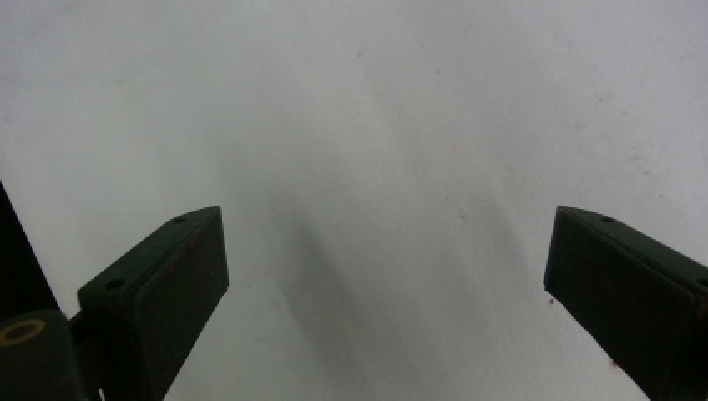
> depth of the spot at (388, 376)
Use mm. No need to be exact.
I'd say 121 mm.
> In this picture, how far from the camera is the spot at (456, 55) (mm)? No need to be exact.
Its depth is about 121 mm.
> I'd like the distance from the camera to the spot at (199, 142). Use mm. No need to be exact.
About 128 mm.
> How distant is the spot at (705, 248) from the spot at (388, 376) (mm)? No need to be exact.
Around 110 mm.
> Tell me how far into the scene the spot at (660, 214) sits, measured from the camera. Use mm. No need to be exact.
The camera is 117 mm from the spot at (660, 214).
> What is the depth value of the spot at (470, 301) (mm)? No need to be exact.
Roughly 120 mm.
> I'd like the distance from the camera to the spot at (498, 152). Use mm. No need to be exact.
The spot at (498, 152) sits about 120 mm away.
> If I drew a straight line from the spot at (470, 301) to the spot at (660, 214), how long would it be (mm)? No need to be exact.
Looks like 68 mm.
